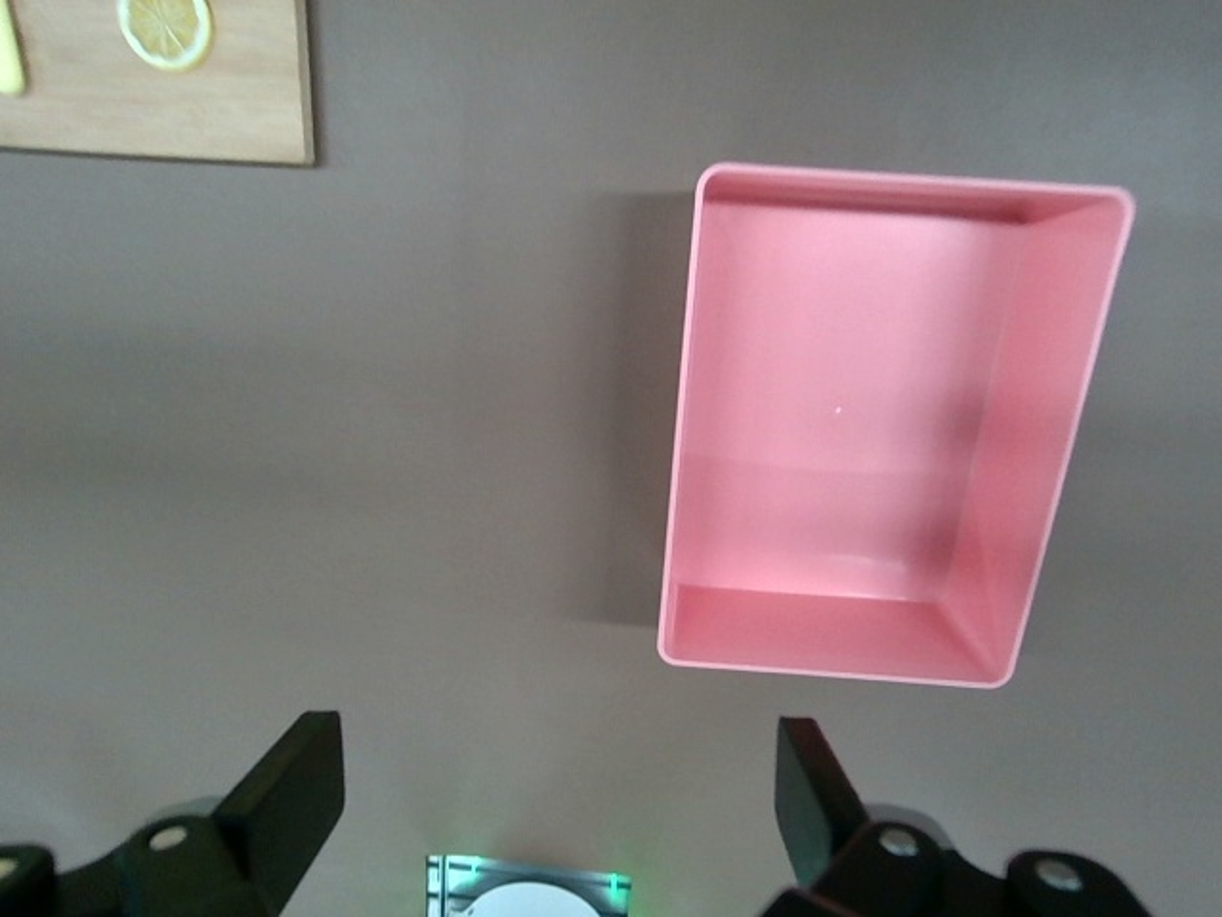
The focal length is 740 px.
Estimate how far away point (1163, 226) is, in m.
0.492
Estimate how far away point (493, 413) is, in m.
0.559
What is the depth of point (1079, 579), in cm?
57.4
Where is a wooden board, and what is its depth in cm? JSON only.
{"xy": [96, 100], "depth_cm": 49.4}
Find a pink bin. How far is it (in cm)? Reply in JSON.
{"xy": [892, 333], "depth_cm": 52.4}
